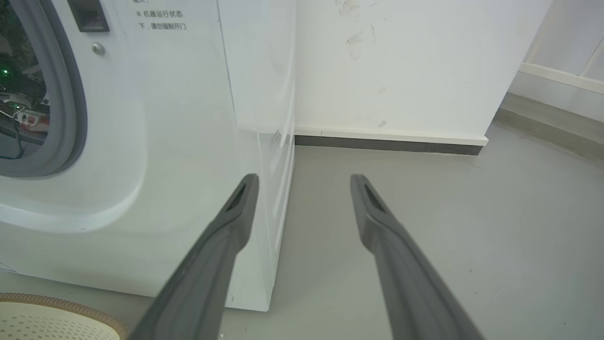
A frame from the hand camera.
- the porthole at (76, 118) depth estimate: 0.207 m.
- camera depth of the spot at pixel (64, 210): 0.302 m.
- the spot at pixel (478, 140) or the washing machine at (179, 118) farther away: The spot at pixel (478, 140).
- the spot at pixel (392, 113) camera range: 0.787 m.
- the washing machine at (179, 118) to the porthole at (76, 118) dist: 0.119 m.
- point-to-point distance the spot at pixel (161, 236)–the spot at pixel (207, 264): 0.264 m.
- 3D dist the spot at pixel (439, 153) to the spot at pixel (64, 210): 1.014 m.
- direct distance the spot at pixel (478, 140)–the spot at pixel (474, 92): 0.182 m.
